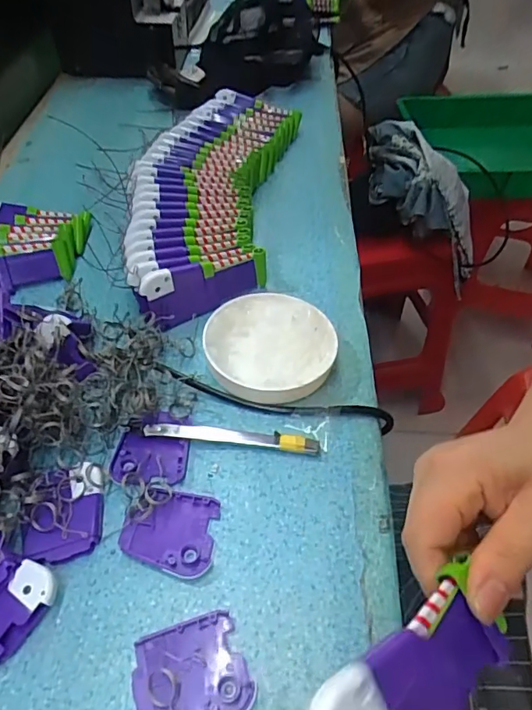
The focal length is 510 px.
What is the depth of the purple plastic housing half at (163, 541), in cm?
33.3
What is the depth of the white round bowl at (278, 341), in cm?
41.8
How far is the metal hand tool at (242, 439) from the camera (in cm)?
37.2
